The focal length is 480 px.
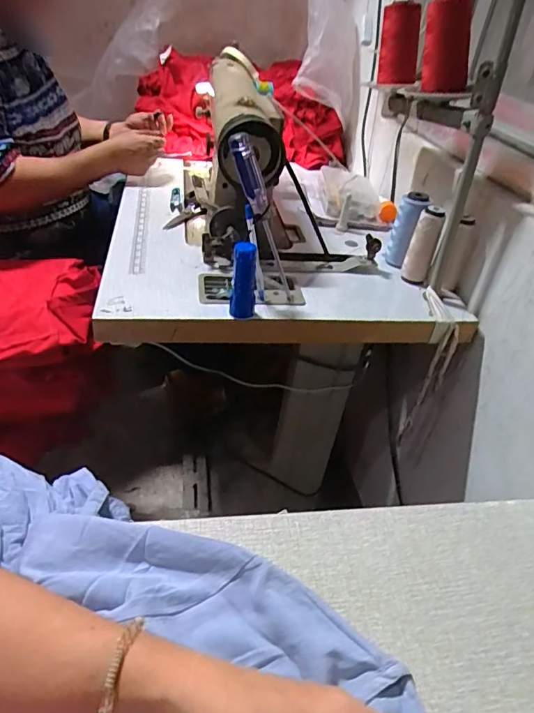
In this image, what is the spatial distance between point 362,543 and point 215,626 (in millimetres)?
132

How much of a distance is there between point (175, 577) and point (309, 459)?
0.654 meters

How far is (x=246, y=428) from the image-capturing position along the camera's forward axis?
4.738ft

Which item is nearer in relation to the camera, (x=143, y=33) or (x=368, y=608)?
(x=368, y=608)

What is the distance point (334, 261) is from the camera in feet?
2.582

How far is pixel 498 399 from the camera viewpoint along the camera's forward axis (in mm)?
669

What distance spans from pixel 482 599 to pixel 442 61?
659 millimetres

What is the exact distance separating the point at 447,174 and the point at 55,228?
76.4 centimetres

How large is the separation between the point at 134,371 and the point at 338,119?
94.4cm

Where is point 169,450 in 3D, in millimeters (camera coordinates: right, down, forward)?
(-304, 293, 1504)

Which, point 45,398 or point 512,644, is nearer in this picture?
point 512,644

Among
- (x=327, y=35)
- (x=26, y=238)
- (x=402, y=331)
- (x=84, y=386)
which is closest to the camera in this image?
(x=402, y=331)

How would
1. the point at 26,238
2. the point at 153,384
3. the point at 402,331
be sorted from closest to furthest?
the point at 402,331
the point at 26,238
the point at 153,384

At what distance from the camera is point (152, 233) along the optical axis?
824 millimetres

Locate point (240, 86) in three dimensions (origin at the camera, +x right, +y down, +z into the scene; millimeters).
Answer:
(-56, -578, 1029)

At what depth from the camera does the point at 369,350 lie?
895 millimetres

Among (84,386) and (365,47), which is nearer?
(84,386)

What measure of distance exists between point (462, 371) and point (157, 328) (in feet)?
1.554

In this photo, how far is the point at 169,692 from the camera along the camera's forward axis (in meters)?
0.236

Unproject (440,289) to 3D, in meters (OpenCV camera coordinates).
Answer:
(0.258, -0.100, 0.713)

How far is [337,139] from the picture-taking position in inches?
47.99

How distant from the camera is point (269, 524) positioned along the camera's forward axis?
0.389 metres

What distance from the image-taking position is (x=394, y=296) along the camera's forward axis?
2.543 feet
